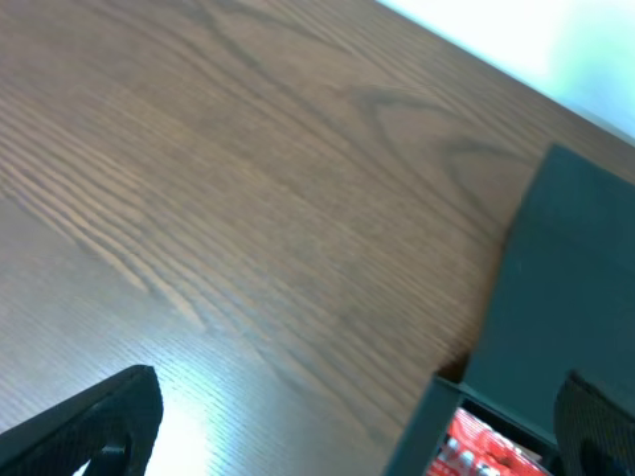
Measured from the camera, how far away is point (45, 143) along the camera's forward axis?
0.418 m

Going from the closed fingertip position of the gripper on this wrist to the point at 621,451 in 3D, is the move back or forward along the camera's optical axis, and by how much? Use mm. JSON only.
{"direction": "back", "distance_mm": 27}

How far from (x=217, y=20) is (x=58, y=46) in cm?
15.5

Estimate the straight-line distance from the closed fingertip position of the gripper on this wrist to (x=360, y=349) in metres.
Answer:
0.277

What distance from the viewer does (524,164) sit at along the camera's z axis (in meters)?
0.386

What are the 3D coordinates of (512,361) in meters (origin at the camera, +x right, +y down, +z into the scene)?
(0.137, 0.087, 0.291)

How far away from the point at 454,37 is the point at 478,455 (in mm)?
375

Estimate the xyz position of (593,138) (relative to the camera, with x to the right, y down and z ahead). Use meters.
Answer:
(0.263, -0.096, 0.387)

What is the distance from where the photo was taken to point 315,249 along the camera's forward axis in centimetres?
38.3

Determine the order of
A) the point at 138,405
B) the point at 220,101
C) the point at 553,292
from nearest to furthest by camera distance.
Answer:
the point at 138,405 → the point at 553,292 → the point at 220,101

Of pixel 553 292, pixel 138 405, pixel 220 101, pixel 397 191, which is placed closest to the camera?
pixel 138 405

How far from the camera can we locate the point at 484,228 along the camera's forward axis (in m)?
0.377

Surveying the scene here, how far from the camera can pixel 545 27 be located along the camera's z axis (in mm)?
353

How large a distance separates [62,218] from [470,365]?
0.366 metres

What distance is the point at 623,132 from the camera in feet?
1.282

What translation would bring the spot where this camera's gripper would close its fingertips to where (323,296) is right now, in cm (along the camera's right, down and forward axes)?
(-0.2, 1.7, 28.0)

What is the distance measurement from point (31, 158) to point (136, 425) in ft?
1.349

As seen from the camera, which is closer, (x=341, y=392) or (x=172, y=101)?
(x=341, y=392)

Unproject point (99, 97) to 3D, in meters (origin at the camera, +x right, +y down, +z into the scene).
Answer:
(-0.205, -0.133, 0.424)

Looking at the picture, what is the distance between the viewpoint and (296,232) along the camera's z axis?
387mm

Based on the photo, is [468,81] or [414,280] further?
[468,81]

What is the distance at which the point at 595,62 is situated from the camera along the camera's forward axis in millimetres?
350

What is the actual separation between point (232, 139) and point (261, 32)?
115mm

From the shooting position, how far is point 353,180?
39.3 cm

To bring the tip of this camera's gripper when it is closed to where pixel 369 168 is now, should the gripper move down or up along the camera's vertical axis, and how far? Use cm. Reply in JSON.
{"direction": "up", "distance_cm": 9.8}

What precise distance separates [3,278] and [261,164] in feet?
0.799

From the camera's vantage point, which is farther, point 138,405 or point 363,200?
point 363,200
